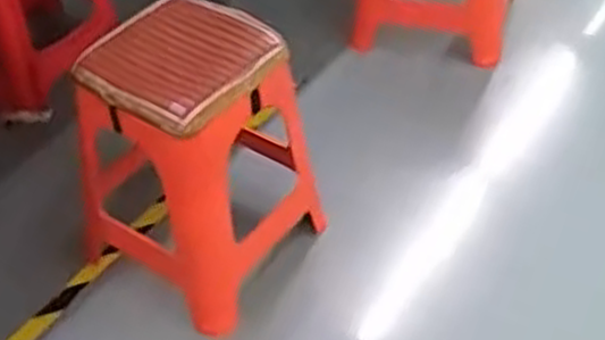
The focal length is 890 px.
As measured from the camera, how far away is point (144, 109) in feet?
4.73

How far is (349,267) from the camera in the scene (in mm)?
2461

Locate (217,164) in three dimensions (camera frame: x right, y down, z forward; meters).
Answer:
(-0.148, -0.010, 1.548)

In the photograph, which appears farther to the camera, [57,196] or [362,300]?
[362,300]

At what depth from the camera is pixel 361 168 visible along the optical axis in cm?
241.4

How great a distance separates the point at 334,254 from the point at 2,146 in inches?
36.81

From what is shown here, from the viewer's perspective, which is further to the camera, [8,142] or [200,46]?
[8,142]

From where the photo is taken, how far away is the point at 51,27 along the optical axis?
244.3cm

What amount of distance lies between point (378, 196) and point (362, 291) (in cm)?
27.2

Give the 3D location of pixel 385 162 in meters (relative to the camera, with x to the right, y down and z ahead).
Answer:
(0.224, -0.022, 2.424)

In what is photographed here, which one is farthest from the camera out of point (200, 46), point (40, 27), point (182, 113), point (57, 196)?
point (40, 27)

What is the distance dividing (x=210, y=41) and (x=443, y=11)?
0.89 meters

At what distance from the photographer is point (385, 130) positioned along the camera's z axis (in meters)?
2.40

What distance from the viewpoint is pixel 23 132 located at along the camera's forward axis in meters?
2.07

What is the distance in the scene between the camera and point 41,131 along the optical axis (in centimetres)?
210.9

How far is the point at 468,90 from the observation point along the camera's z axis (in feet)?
7.79

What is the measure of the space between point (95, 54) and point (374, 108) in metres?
1.01

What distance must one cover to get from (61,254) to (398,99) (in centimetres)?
97.1

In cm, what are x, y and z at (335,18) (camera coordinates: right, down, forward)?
(10.0, -46.0, 271.5)

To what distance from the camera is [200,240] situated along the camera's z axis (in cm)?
161.5

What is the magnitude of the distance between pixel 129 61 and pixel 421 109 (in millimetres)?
1043

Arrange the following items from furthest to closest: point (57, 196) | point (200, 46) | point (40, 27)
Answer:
point (40, 27)
point (57, 196)
point (200, 46)

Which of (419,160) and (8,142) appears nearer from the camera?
(8,142)
